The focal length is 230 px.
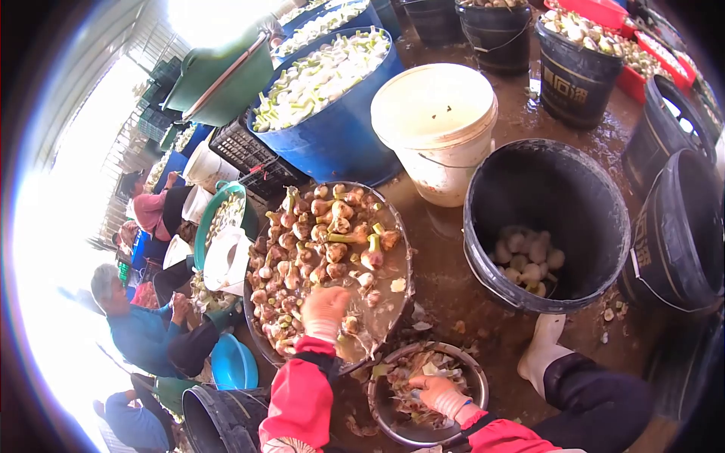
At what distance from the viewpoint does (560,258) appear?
527mm

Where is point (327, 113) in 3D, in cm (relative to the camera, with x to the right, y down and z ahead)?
(-15.2, -32.0, 55.8)

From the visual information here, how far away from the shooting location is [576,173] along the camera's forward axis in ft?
1.168

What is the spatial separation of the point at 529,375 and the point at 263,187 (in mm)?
1430

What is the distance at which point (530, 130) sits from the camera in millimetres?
759

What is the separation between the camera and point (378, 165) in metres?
0.874

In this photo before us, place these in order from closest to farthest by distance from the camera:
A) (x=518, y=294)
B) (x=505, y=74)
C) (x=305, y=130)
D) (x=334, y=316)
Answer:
(x=518, y=294) → (x=334, y=316) → (x=305, y=130) → (x=505, y=74)

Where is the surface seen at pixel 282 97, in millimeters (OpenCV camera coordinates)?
(-368, -492, 690)

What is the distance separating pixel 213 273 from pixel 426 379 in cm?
93.6

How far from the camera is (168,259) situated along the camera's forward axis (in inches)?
44.10

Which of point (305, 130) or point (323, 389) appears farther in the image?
point (305, 130)

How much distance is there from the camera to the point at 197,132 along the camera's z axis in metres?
2.125

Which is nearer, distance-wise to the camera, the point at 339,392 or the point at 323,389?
the point at 323,389

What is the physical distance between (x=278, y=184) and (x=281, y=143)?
1.506ft

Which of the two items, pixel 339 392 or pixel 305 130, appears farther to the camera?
pixel 339 392

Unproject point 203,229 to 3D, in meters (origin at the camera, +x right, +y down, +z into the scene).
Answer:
(-1.178, -0.024, 1.190)

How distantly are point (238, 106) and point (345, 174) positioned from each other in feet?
1.835

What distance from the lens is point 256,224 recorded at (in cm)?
123.5

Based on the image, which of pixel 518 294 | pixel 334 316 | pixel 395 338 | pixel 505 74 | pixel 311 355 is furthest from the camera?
pixel 505 74

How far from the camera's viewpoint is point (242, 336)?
36.98 inches

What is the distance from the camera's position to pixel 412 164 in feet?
1.951

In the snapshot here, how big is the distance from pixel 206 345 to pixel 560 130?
6.179 feet

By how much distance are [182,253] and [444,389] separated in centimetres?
162.5
